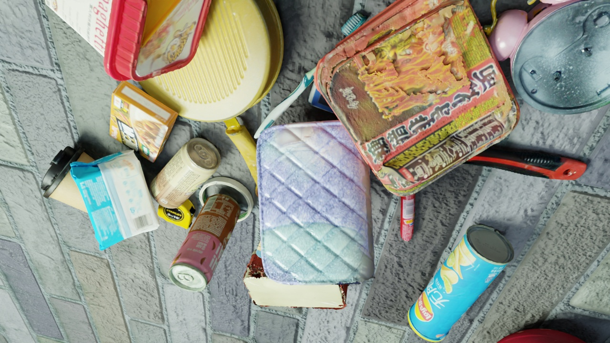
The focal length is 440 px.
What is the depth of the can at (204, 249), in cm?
63.3
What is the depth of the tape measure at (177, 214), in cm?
71.8
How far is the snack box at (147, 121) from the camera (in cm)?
58.8
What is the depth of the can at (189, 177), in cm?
64.6
